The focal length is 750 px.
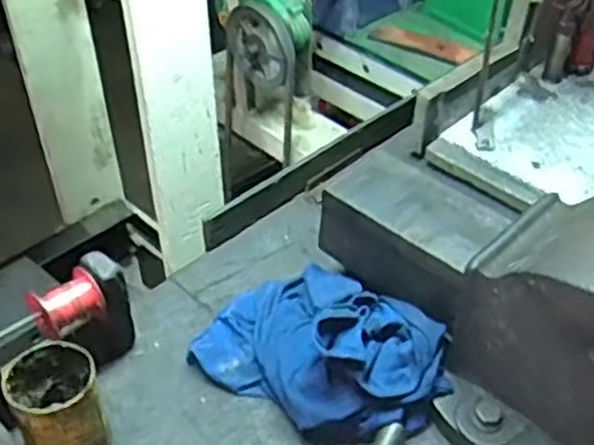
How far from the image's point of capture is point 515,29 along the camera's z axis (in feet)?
3.681

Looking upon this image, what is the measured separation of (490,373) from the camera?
2.432ft

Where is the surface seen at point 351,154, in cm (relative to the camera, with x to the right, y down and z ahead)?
(8.0, -9.7, 106.9)

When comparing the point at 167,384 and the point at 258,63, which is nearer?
the point at 167,384

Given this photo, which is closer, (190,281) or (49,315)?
(49,315)

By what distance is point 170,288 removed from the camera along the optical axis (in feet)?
2.987

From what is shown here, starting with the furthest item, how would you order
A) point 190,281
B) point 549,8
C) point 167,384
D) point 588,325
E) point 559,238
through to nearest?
point 549,8, point 190,281, point 167,384, point 559,238, point 588,325

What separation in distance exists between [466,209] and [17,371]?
468 mm

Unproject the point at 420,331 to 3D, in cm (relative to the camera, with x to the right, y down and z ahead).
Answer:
(12.8, 11.2, 76.2)

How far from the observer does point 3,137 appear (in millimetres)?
2239

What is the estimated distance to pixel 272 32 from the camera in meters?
1.103

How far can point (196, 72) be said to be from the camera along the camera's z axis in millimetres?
948

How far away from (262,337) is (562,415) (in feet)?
1.039

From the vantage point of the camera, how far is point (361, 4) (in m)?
1.473

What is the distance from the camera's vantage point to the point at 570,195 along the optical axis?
100.8 centimetres

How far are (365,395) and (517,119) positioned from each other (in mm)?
581

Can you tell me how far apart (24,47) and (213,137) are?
31.1 cm

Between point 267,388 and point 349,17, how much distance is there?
0.889 m

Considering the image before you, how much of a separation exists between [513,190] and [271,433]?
48.9 centimetres

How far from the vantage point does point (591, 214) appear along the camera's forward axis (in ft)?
2.209

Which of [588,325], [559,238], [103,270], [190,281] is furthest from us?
[190,281]

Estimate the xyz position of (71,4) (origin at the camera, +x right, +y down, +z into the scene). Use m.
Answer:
(-0.322, -0.314, 1.110)
